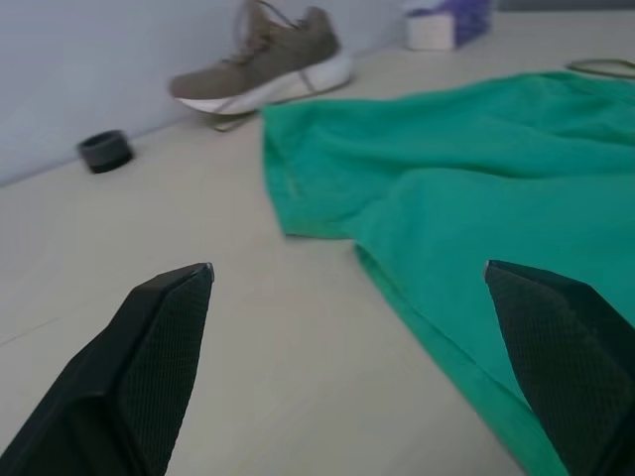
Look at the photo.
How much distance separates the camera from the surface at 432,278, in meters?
0.220
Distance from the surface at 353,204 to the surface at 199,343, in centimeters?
22.2
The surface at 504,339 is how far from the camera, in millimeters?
93
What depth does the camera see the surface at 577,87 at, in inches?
14.7
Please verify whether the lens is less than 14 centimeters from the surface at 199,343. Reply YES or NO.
YES
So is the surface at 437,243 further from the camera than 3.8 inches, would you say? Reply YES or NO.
YES
